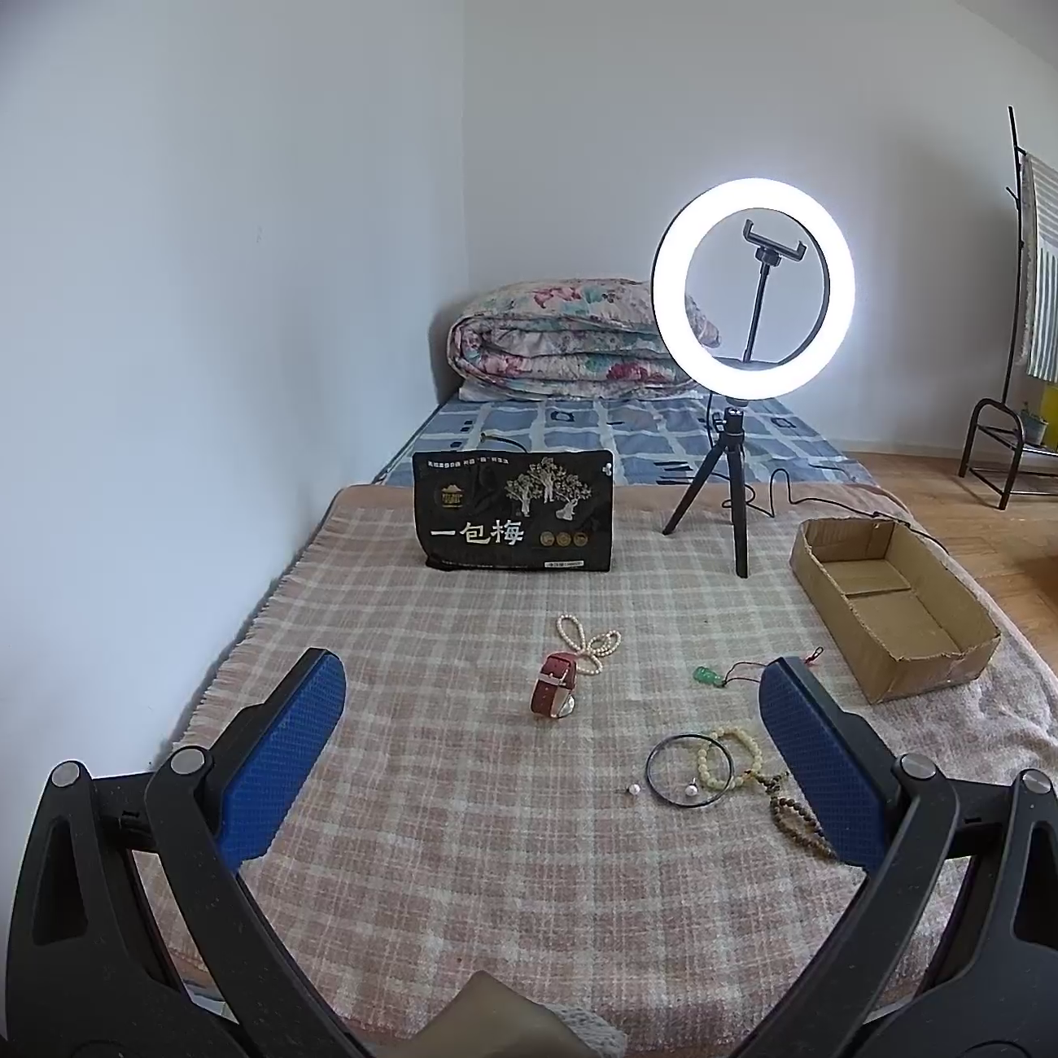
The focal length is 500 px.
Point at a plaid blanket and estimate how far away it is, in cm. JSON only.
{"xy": [456, 832], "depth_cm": 30.8}
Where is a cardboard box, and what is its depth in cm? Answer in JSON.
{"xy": [909, 630], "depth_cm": 45.0}
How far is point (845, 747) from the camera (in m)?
0.069
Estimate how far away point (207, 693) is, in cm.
39.8
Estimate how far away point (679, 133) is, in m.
1.364
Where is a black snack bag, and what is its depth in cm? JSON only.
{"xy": [484, 509], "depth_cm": 59.1}
